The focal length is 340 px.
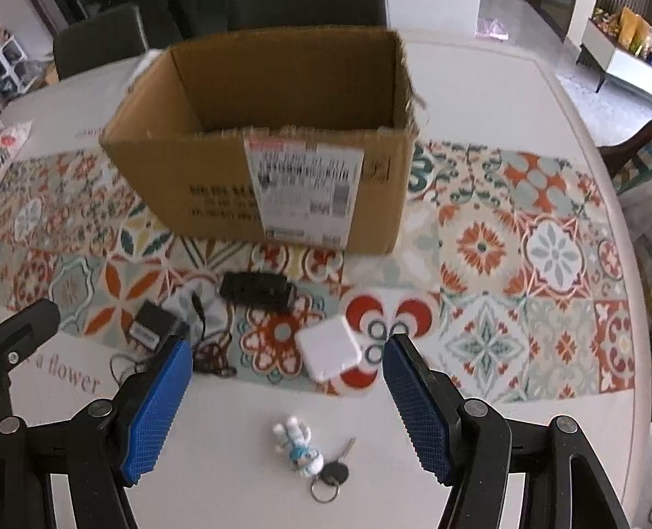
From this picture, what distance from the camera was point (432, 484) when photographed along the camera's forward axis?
23.0 centimetres

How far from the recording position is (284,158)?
20.6cm

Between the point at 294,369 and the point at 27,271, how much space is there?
40.8cm

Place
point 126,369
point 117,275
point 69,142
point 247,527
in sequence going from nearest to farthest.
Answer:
point 247,527 → point 126,369 → point 117,275 → point 69,142

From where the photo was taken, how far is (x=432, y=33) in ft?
1.64

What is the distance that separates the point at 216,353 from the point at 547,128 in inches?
19.95

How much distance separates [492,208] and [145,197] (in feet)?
1.15

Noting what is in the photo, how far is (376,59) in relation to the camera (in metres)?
0.27

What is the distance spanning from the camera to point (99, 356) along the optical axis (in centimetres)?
29.3

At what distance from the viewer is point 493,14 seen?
1952 mm

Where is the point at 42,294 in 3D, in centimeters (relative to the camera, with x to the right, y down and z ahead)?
(-36.7, 4.4, 33.0)

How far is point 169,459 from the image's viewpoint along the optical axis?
0.815ft

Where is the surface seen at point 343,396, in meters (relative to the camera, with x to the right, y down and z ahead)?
(0.016, 0.109, 0.269)

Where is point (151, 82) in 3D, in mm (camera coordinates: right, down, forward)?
(-162, -174, 259)

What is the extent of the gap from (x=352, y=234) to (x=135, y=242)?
249mm

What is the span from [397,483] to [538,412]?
141 millimetres

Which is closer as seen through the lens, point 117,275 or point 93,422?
point 93,422

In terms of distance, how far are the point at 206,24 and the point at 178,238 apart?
1.55 meters

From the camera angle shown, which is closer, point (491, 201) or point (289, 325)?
point (289, 325)

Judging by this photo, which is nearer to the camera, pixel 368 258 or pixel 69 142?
pixel 368 258

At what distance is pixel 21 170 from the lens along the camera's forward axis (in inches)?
17.88

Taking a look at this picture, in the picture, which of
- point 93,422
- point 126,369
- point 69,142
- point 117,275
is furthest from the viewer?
point 69,142

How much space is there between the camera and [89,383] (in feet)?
0.92
